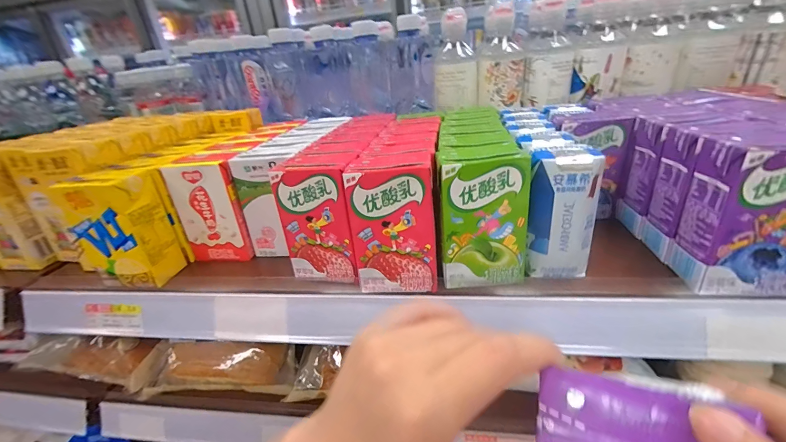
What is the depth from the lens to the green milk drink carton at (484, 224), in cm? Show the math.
Edge pixels: (484, 145), (489, 286)
Real span across the view ≈ 11.4 cm
Span in the image = √((489 − 484)² + (286 − 145)²) = 141 px
Focal length ≈ 350 px
Distance from the camera = focal length × real span / span in the image = 350 × 11.4 / 141 = 28.3 cm
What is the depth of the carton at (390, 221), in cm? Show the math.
Edge pixels: (387, 155), (392, 292)
Real span across the view ≈ 11.2 cm
Span in the image = √((392 − 387)² + (292 − 155)²) = 137 px
Distance from the camera = focal length × real span / span in the image = 350 × 11.2 / 137 = 28.6 cm
